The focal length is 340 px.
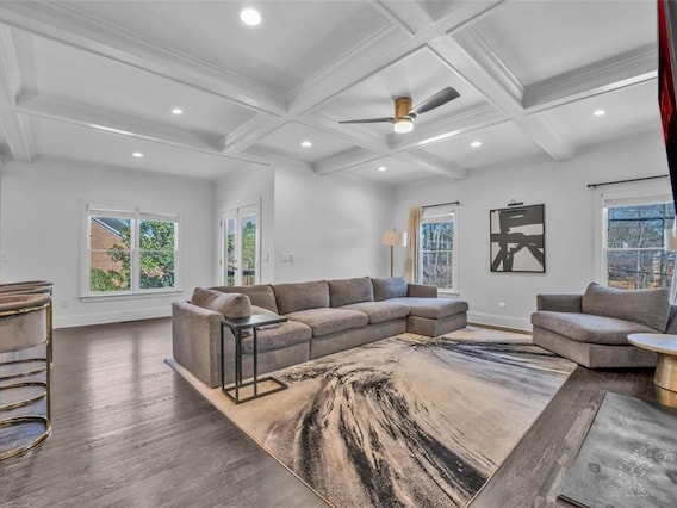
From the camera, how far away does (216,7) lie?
227cm

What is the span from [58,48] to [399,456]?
381 centimetres

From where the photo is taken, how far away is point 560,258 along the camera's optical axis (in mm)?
5215

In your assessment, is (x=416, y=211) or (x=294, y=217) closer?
(x=294, y=217)

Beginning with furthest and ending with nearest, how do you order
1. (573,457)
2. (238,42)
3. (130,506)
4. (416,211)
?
(416,211) > (238,42) > (573,457) > (130,506)

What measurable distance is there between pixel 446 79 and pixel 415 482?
3.14 meters

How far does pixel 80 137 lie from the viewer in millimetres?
4535

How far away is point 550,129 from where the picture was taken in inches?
163

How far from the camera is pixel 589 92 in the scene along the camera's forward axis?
3.07 metres

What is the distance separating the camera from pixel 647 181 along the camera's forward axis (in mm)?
4460

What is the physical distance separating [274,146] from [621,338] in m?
4.73

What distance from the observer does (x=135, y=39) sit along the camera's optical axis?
253cm

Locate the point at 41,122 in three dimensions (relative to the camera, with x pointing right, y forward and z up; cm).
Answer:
(-352, 399, 156)

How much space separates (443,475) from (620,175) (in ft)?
15.9

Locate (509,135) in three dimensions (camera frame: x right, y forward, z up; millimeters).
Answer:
(2242, 4546, 1558)

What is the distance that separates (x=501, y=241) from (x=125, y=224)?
6.62m

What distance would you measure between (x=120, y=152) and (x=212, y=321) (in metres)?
3.76

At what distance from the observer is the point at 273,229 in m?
5.42

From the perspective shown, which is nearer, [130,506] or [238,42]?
[130,506]

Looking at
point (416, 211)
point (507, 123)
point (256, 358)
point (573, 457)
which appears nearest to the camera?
point (573, 457)

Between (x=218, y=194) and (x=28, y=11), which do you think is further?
(x=218, y=194)

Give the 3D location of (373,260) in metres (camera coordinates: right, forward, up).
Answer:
(0.72, 7.11, -0.14)

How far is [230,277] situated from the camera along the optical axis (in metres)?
6.66
